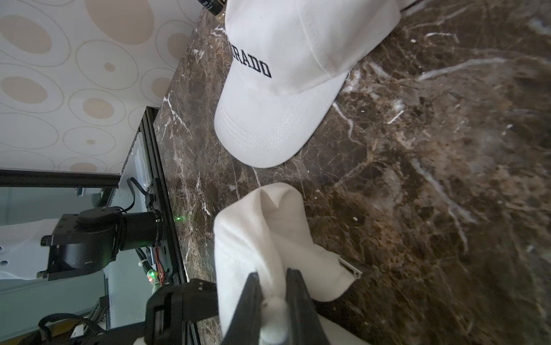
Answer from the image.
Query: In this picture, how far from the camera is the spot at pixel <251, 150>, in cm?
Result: ~22.2 cm.
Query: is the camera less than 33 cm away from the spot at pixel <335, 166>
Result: Yes.
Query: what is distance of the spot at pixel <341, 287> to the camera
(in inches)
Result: ~5.8 in.
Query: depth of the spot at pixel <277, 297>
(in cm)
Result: ~8.5 cm.
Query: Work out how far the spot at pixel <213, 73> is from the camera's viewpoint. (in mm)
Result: ~319 mm.
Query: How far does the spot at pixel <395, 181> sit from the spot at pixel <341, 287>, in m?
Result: ~0.085 m.
